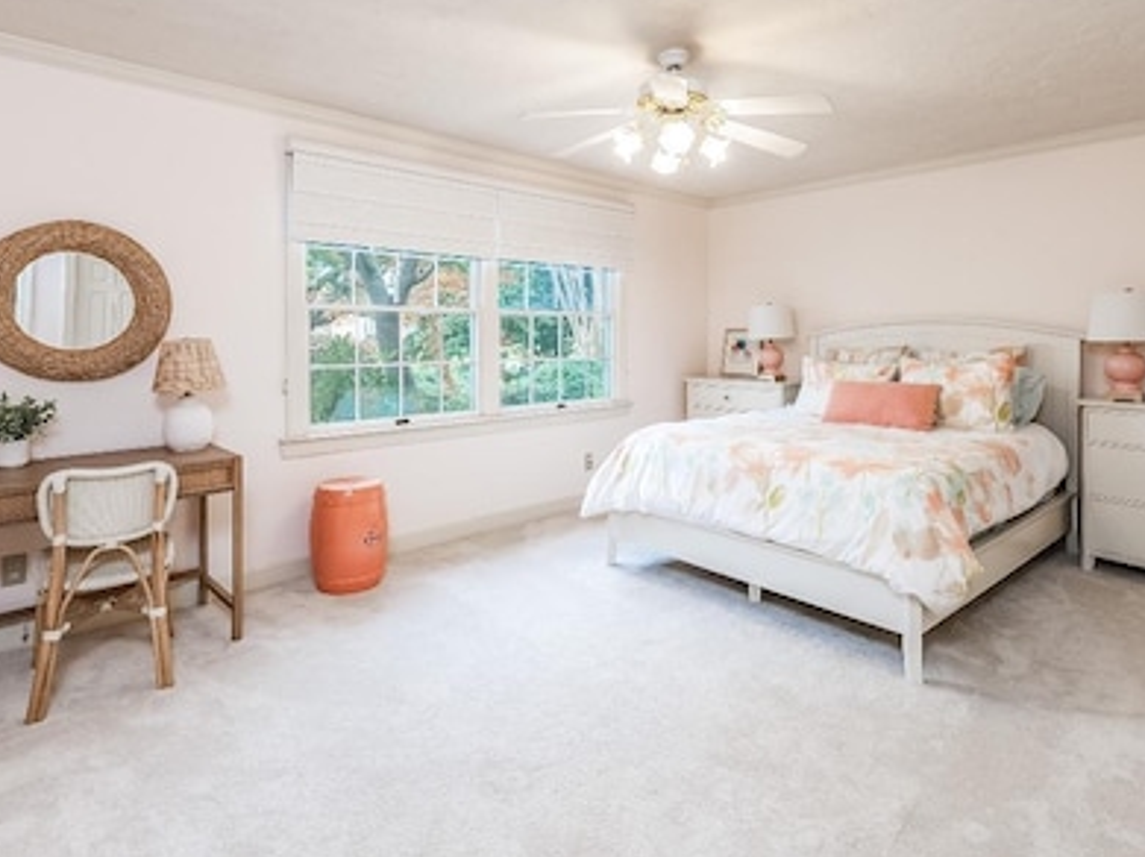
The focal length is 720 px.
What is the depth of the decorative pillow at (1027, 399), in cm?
412.9
